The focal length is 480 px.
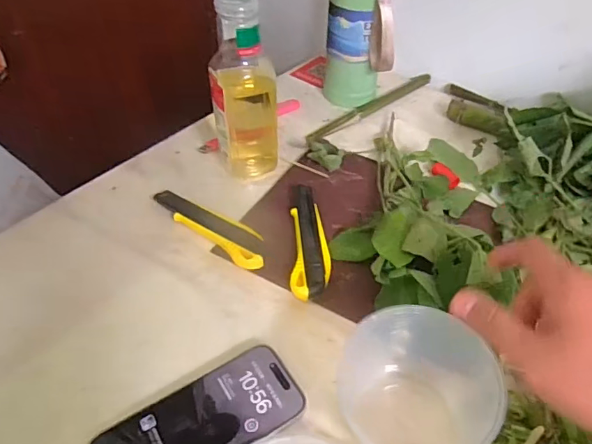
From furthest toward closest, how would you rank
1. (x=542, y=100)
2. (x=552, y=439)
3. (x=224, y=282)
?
(x=542, y=100), (x=224, y=282), (x=552, y=439)

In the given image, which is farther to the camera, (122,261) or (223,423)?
(122,261)

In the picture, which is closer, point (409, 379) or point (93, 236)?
point (409, 379)

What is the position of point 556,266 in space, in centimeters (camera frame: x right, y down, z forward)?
(15.5, 2.7, 27.2)

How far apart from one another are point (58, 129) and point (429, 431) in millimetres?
681

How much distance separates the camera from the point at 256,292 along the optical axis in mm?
452

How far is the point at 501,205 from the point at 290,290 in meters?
0.266

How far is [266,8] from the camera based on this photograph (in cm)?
91.0

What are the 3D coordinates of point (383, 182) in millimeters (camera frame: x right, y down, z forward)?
(100, -44, 541)

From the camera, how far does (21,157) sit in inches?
28.44

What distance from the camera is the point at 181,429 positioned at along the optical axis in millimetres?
358

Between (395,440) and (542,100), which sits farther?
(542,100)

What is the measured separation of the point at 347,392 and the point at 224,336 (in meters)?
0.120

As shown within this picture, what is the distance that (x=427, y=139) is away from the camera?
0.632m

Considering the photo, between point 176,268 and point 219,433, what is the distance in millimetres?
177

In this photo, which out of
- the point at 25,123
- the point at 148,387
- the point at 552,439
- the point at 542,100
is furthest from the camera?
the point at 25,123

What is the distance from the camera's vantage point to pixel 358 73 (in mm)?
673

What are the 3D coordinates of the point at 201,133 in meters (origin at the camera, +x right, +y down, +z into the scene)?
(-0.116, -0.111, 0.629)

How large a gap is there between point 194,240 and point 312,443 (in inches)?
9.26

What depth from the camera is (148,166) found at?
0.590 m

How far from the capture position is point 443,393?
14.63 inches

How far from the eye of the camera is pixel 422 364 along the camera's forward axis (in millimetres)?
376

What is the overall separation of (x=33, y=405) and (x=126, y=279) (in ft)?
0.410
